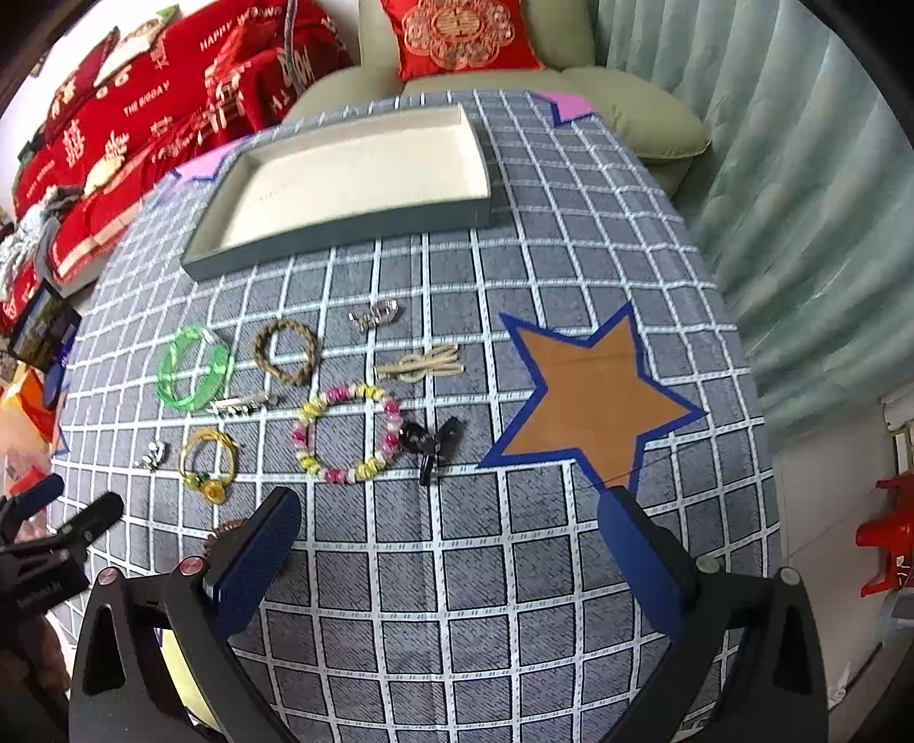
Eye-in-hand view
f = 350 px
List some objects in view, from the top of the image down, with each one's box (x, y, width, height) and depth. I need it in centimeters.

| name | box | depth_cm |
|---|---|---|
| white rectangular tray | [182, 106, 309, 175] | 29.9 |
| silver hair clip | [348, 299, 51, 33] | 23.9 |
| brown braided bracelet | [254, 319, 62, 67] | 23.5 |
| green bracelet | [156, 325, 78, 87] | 23.2 |
| silver hair clip | [207, 392, 72, 25] | 21.9 |
| yellow bracelet | [178, 429, 62, 76] | 19.3 |
| silver hair clip | [133, 440, 35, 32] | 21.0 |

